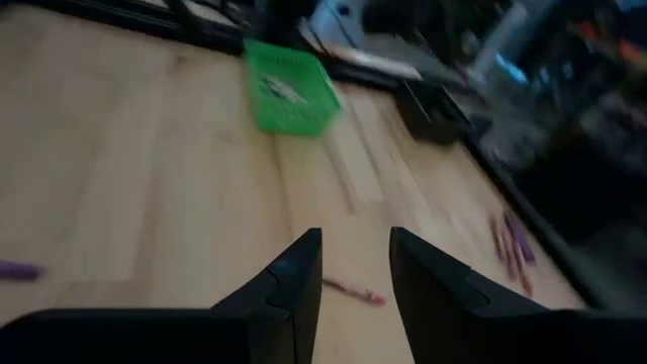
(1) Lining up with the purple crayon at (x=14, y=271) — what's the left/right and up/down move for the gripper? (in centimetres) Use a full sentence.
Solution: The in-plane displacement between the gripper axis and the purple crayon at (x=14, y=271) amounts to 22.6 centimeters left and 8.0 centimeters down.
(2) how far away is the purple crayon at (x=14, y=271) from the camera in this shot
(in centimetres) Use a full sentence.
Solution: In this image, the depth of the purple crayon at (x=14, y=271) is roughly 22.3 centimeters.
